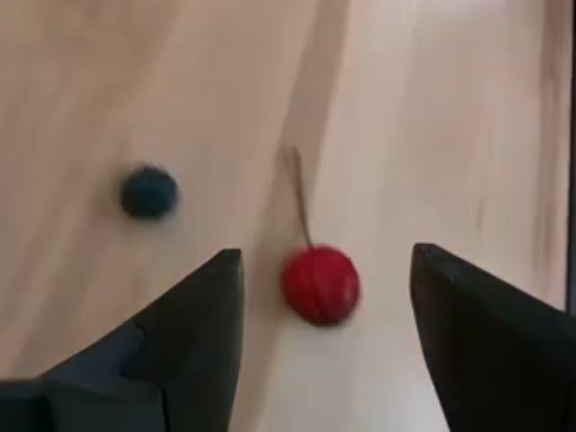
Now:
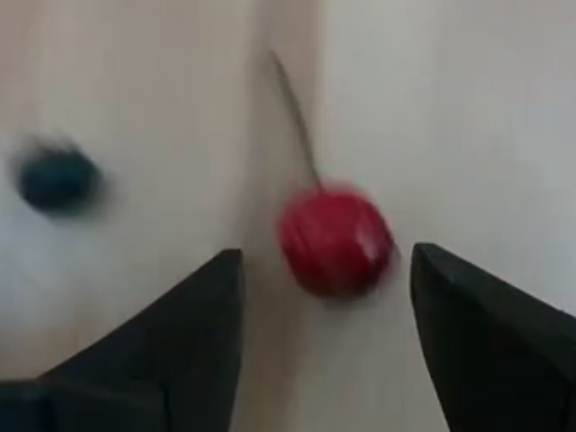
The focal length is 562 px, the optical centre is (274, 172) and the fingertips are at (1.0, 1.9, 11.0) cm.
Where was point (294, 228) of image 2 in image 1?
[290, 270]
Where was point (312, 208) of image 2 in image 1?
[306, 258]
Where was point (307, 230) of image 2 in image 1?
[301, 272]
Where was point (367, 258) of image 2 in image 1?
[344, 296]
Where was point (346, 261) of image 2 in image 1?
[333, 298]
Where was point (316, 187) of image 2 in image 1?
[308, 247]
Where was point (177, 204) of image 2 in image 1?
[217, 236]
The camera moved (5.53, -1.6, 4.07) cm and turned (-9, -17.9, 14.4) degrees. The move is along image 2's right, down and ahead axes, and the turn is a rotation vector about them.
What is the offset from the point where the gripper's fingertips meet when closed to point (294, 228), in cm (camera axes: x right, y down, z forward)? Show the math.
Same point in image 1: (290, 270)
Lens distortion: small
Corrected for the turn = (290, 270) rotated by (9, 17.9, -14.4) degrees = (485, 154)
Shift in x = 485 − 294 = 191 px
Pixels from centre = 485 − 274 = 211 px
Depth = (focal length × move right − pixels from centre × move ahead) ÷ shift = (562 × 5.53 − 211 × 4.07) ÷ 191 = (3107.86 − 858.77) ÷ 191 = 2249.09 ÷ 191 = 11.8 cm
Right of the camera = (x − centre x) × depth ÷ focal length = (294 − 274) × 11.8 ÷ 562 = 0.4 cm
Down from the camera = (y − centre y) × depth ÷ focal length = (228 − 172) × 11.8 ÷ 562 = 1.2 cm
From the fingertips = (right, down, depth) − fingertips = (0.4, 1.2, 11.8) − (1.0, 1.9, 11.0) = (-0.6, -0.7, 0.8) cm
Would closing now pinch that exact spot? maybe
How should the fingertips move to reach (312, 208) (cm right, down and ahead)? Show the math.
Same point in image 1: (306, 258)
Lens distortion: small
Corrected for the turn = (306, 258) rotated by (9, 17.9, -14.4) degrees = (500, 138)
Shift in x = 500 − 312 = 188 px
Pixels from centre = 500 − 274 = 226 px
Depth = (focal length × move right − pixels from centre × move ahead) ÷ shift = (562 × 5.53 − 226 × 4.07) ÷ 188 = (3107.86 − 919.82) ÷ 188 = 2188.04 ÷ 188 = 11.6 cm
Right of the camera = (x − centre x) × depth ÷ focal length = (312 − 274) × 11.6 ÷ 562 = 0.8 cm
Down from the camera = (y − centre y) × depth ÷ focal length = (208 − 172) × 11.6 ÷ 562 = 0.7 cm
From the fingertips = (right, down, depth) − fingertips = (0.8, 0.7, 11.6) − (1.0, 1.9, 11.0) = (-0.2, -1.2, 0.6) cm
Would closing now pinch that exact spot? maybe
